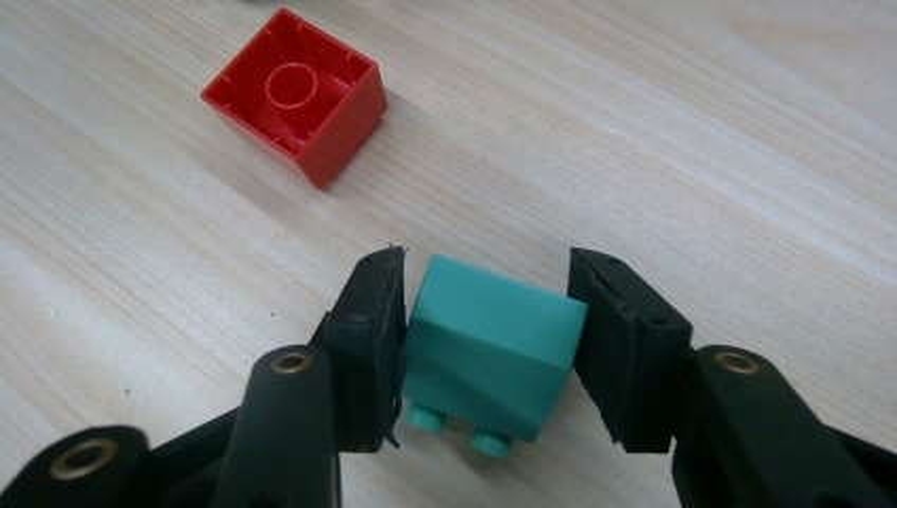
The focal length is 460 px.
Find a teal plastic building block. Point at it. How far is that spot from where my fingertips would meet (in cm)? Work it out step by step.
Where the fingertips would meet: pixel (484, 280), depth ≈ 11.2 cm
Teal plastic building block: pixel (493, 327), depth ≈ 8.1 cm
Ahead = object depth − fingertip depth = 8.1 − 11.2 = -3.1 cm
Right of the fingertips ≈ -0.1 cm
Down from the fingertips ≈ 0.6 cm
Total distance = √(ahead² + right² + down²) = √((-3.1)² + (-0.1)² + 0.6²) = 3.2 cm
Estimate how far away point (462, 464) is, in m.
0.110
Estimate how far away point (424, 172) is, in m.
0.130
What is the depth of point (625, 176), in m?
0.128
